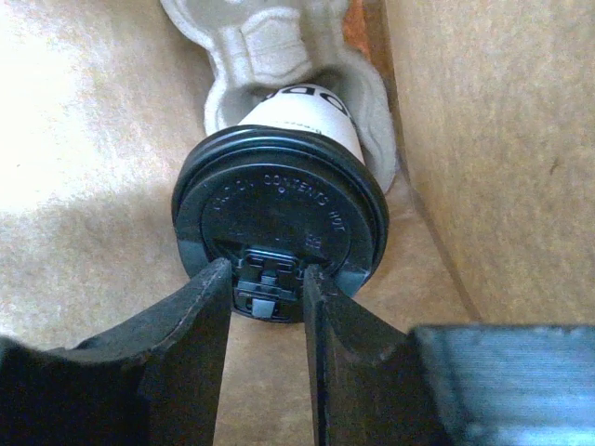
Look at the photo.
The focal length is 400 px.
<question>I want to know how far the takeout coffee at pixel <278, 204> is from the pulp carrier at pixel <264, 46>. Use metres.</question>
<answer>0.099 m</answer>
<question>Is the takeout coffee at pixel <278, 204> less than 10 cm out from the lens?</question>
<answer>No</answer>
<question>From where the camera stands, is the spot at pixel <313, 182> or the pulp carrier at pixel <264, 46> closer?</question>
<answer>The spot at pixel <313, 182></answer>
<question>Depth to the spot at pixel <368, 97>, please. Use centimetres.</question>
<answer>22.9 cm</answer>
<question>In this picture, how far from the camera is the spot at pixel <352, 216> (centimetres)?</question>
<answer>15.2 cm</answer>
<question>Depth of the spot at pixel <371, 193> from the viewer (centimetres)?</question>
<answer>15.3 cm</answer>
